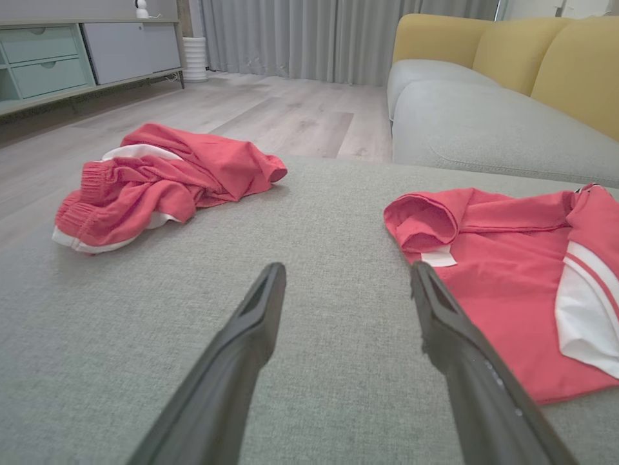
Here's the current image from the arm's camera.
I'd like to know which is nearer the camera: the surface at (445, 155) or the low cabinet seen at (11, 64).
the surface at (445, 155)
What is the direct line distance between the surface at (432, 31) and the low cabinet seen at (11, 64) (m)? Round it.
~2.58 meters
How far does the camera sit from the surface at (384, 123) (m)? Round it.
~2.12 meters
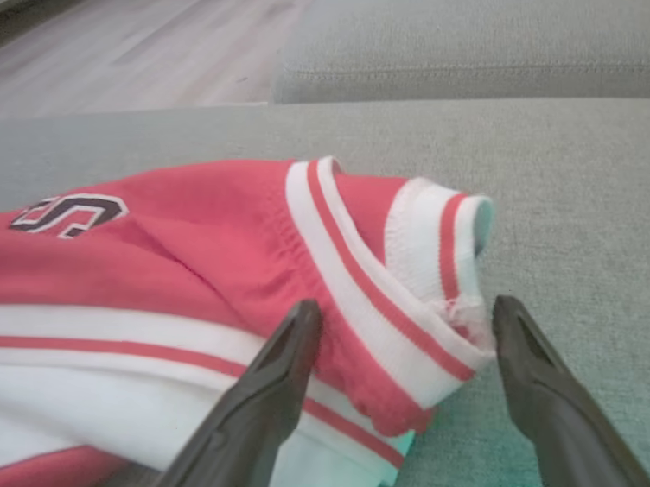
I'd like to know which is nearer the camera: the striped cuff seen at (433, 277) or the surface at (117, 98).
the striped cuff seen at (433, 277)
What is the direct line distance between the striped cuff seen at (433, 277) and the surface at (618, 85) (m)? Round it.
~0.38 meters
How far does the camera sit from the surface at (170, 84) (m)? Round it.
~1.41 meters
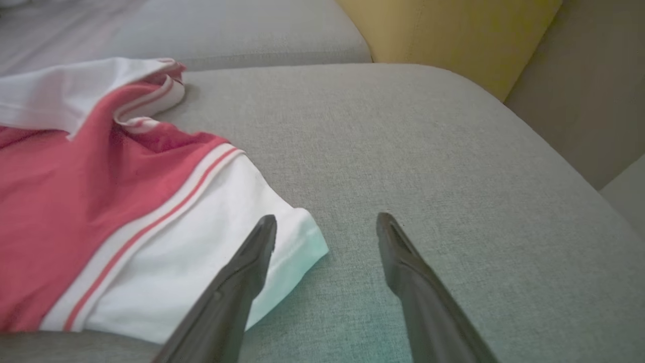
I'd like to know which is nearer the camera: the surface at (550, 255) or the surface at (426, 279).
the surface at (426, 279)
What is the direct line distance between the surface at (596, 238) and the white sleeve seen at (201, 242) (m)? Round it.
~0.29 meters
How far does the camera sit from the surface at (526, 61) (m)? Round it.
~0.49 meters
